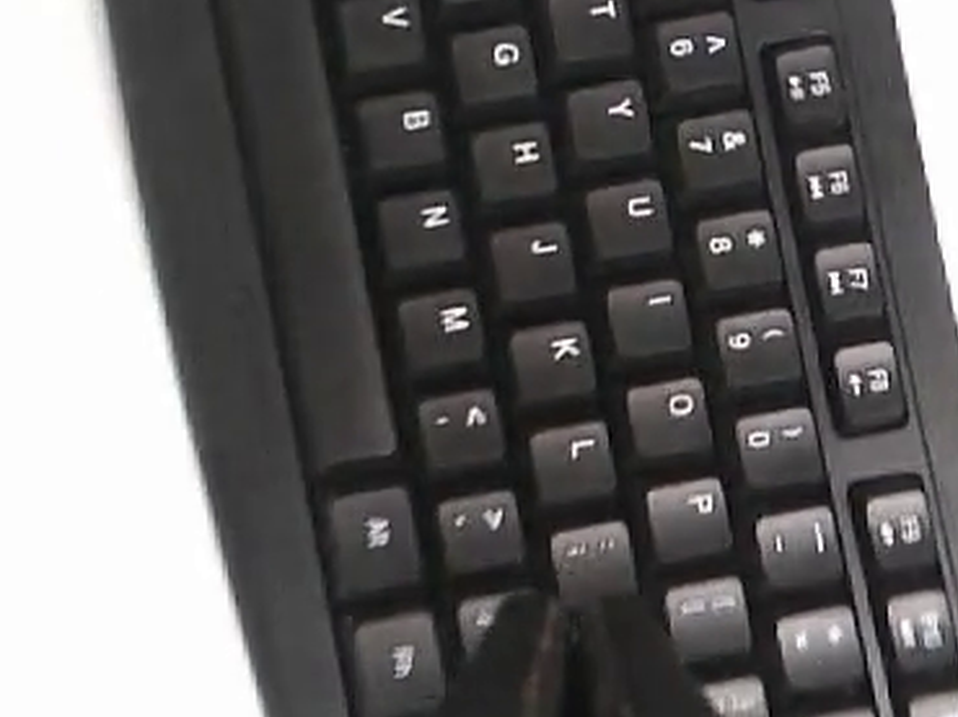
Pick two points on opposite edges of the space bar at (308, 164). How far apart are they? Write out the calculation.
True size: about 1.6 cm
Edge pixels: (253, 175), (339, 158)
Apparent size = sqrt((339 - 253)^2 + (175 - 158)^2) = 88 px
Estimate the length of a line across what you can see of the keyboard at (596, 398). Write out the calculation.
True size: about 14.3 cm
Edge pixels: (207, 479), (955, 325)
Apparent size = sqrt((955 - 207)^2 + (479 - 325)^2) = 764 px
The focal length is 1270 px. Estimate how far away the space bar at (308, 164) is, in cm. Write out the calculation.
Depth = focal length * true size / apparent size = 1270 * 1.6 / 88 = 23.1 cm
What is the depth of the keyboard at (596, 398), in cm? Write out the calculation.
Depth = focal length * true size / apparent size = 1270 * 14.3 / 764 = 23.8 cm
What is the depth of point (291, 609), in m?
0.234
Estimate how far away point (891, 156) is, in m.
0.239
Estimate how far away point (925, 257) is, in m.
0.240
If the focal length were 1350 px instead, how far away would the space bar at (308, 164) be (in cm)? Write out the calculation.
Depth = focal length * true size / apparent size = 1350 * 1.6 / 88 = 24.5 cm
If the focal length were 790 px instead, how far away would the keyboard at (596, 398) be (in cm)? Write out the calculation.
Depth = focal length * true size / apparent size = 790 * 14.3 / 764 = 14.8 cm
